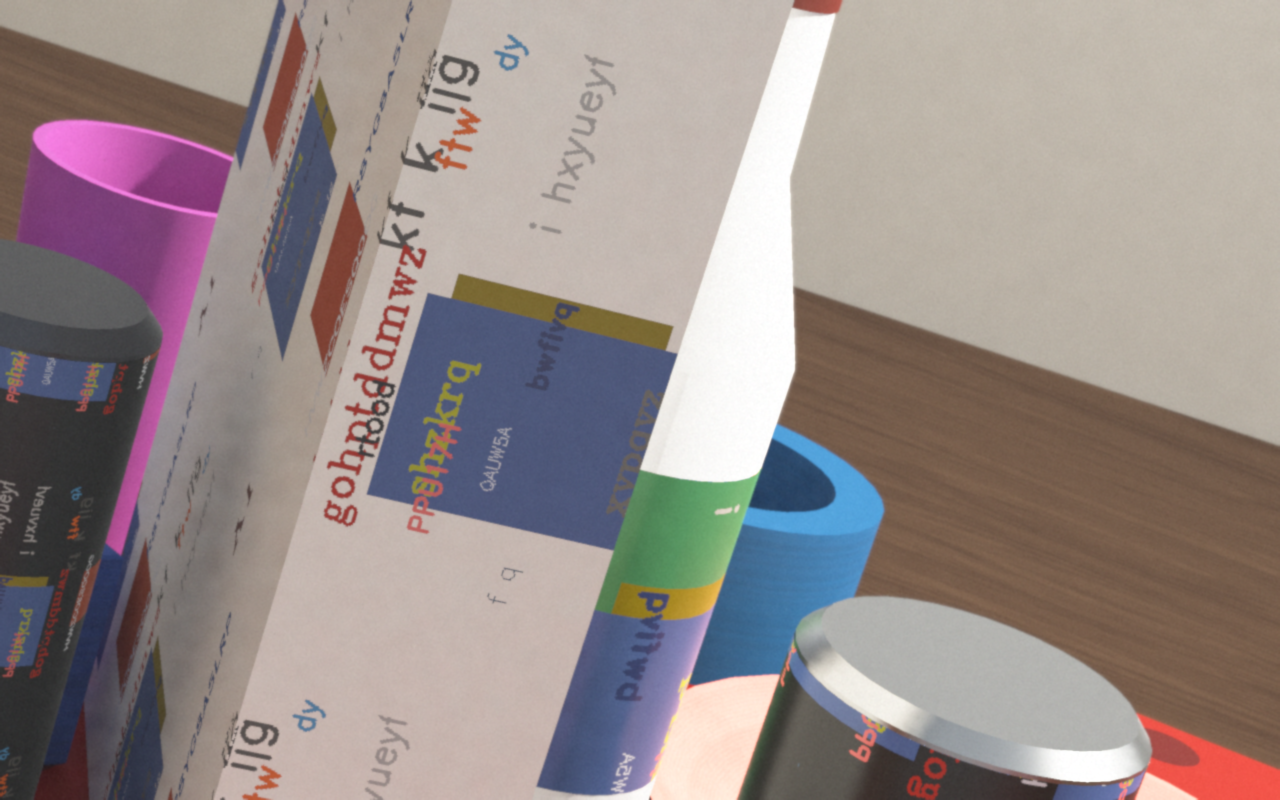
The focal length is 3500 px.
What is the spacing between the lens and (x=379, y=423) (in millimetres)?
596

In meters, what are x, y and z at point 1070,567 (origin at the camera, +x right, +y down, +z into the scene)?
(0.448, 0.174, 3.645)

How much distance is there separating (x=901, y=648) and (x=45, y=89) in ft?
11.773

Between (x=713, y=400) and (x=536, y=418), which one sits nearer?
(x=536, y=418)

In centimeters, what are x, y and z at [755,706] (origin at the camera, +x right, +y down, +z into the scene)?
(2.9, 7.8, 89.1)

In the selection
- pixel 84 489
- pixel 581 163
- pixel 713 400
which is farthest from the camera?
pixel 713 400

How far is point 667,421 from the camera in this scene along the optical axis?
0.725 m

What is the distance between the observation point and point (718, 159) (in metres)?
0.590

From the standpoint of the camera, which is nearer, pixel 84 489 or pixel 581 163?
pixel 581 163

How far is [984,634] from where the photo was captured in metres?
0.712

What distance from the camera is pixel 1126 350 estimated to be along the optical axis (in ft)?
14.310

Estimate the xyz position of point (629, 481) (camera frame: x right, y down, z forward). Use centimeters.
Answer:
(-0.2, 1.4, 60.8)

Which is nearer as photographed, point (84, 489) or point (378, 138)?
point (378, 138)

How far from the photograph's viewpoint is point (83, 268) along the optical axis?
677 mm

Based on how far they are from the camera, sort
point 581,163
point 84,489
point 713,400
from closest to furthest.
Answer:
point 581,163 < point 84,489 < point 713,400

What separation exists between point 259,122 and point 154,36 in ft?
12.056

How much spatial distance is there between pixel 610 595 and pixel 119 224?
175 millimetres

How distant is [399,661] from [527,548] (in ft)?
0.099

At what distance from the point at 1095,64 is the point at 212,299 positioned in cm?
358.5

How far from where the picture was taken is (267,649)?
608 millimetres

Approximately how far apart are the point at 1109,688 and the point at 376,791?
165mm

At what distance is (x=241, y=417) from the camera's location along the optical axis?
0.686 metres

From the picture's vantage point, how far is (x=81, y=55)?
437.2 centimetres
